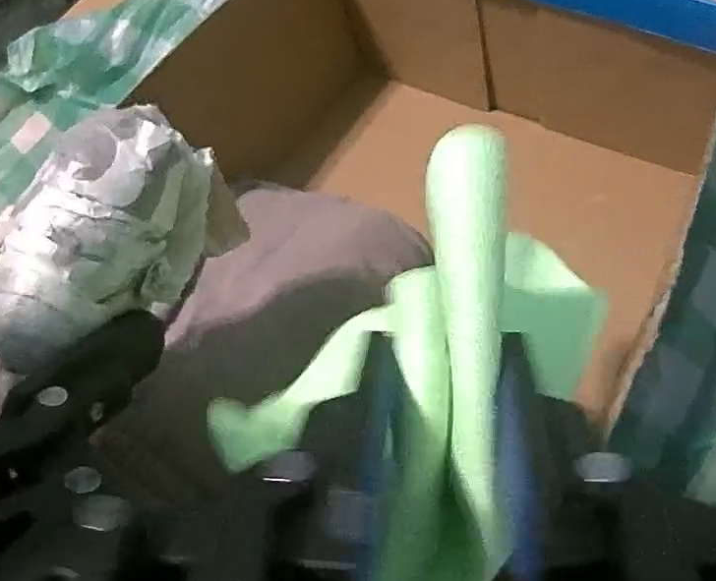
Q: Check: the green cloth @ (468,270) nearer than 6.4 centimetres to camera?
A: No.
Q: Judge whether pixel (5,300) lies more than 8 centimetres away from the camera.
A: Yes.
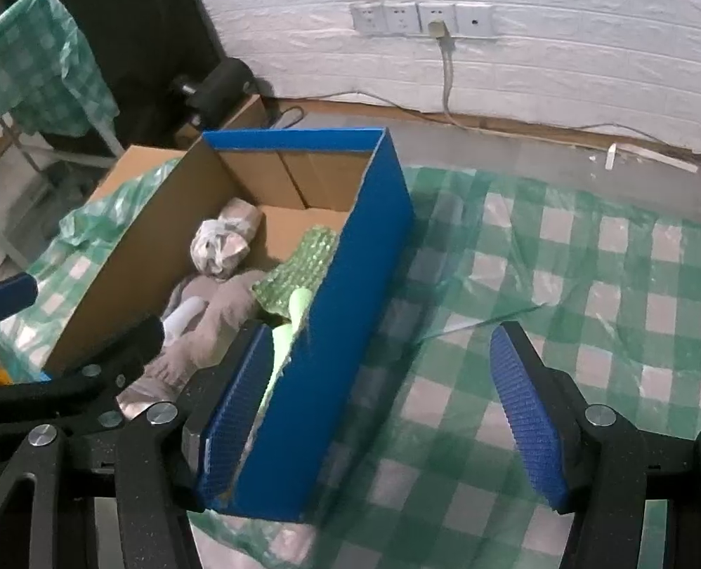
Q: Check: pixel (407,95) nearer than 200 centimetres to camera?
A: Yes.
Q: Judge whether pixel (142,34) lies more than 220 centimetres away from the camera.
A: No.
